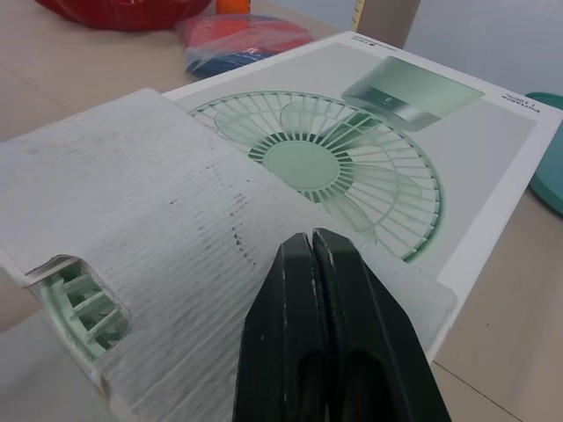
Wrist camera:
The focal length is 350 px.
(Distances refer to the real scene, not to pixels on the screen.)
distance from point (501, 318) to point (234, 53)?
About 322 mm
closer one? point (234, 53) / point (133, 131)
Point (133, 131)
I need to know which is nearer the camera, point (120, 323) or point (501, 318).
Point (120, 323)
Which object lies further away from the lens, point (372, 186) or point (237, 59)?
Point (237, 59)
